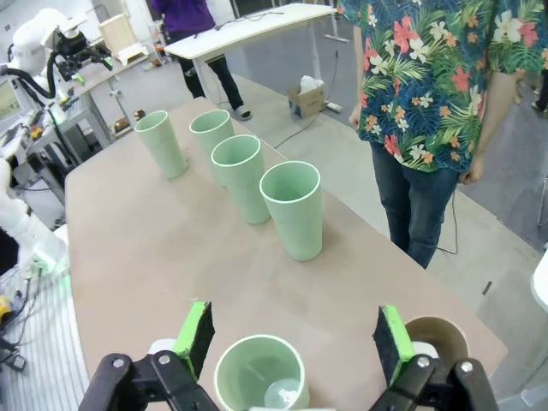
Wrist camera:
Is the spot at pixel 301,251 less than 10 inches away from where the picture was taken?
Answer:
No
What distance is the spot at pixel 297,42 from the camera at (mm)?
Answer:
4086 millimeters
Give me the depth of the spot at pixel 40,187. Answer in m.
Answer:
2.086 meters
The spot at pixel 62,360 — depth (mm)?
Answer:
614 millimeters
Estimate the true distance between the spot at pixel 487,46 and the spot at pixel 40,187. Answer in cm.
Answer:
295.2 centimeters
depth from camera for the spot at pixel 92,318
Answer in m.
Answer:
0.525 meters
